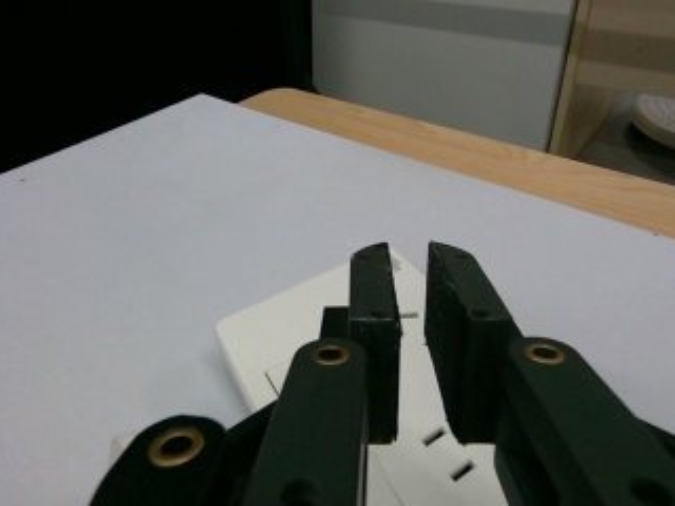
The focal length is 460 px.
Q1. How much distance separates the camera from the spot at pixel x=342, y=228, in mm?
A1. around 264 mm

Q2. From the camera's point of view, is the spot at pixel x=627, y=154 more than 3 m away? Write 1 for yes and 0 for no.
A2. 0

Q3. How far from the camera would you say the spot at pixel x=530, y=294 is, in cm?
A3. around 21.0 cm

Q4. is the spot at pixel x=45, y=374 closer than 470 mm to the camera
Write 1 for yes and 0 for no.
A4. 1

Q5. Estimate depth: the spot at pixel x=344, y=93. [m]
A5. around 1.588 m

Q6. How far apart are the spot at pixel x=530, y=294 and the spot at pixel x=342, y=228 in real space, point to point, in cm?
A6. around 10.8 cm

